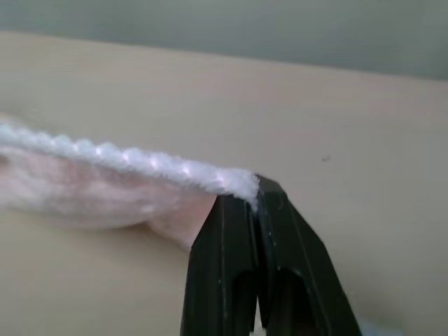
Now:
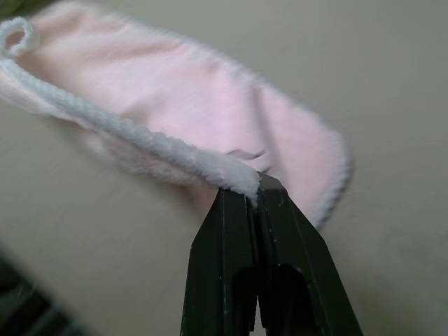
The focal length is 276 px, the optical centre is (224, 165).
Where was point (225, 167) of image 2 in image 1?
moved
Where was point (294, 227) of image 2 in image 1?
on the gripper
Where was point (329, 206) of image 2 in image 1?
out of view
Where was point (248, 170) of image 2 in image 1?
moved
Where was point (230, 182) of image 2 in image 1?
moved
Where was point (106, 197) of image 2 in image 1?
out of view
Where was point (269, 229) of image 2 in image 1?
on the gripper
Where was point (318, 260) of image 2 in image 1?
on the gripper
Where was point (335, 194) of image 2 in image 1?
out of view
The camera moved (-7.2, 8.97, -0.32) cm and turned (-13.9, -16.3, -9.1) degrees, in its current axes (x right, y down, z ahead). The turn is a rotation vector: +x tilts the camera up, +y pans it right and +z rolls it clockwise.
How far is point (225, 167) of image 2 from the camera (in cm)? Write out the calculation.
Same point in image 1: it moved, so can't triangulate
Depth by eye ≈ 8.2 cm
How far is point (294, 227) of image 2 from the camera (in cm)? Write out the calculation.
Same point in image 1: it moves with the camera, so can't triangulate
Depth by eye ≈ 6.7 cm
